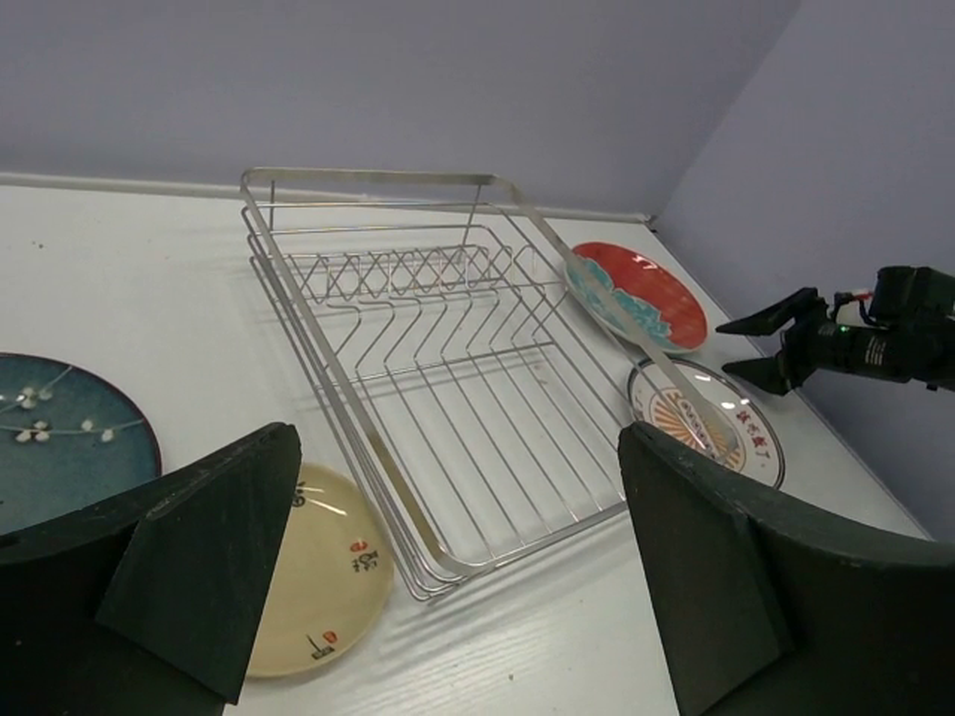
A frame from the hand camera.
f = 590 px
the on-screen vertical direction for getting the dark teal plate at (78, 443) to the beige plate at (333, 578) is down
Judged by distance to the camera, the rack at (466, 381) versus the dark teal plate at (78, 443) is farther.
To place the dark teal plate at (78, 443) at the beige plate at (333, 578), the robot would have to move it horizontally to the right in the image.
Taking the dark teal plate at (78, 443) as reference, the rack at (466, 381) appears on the right side in the photo.
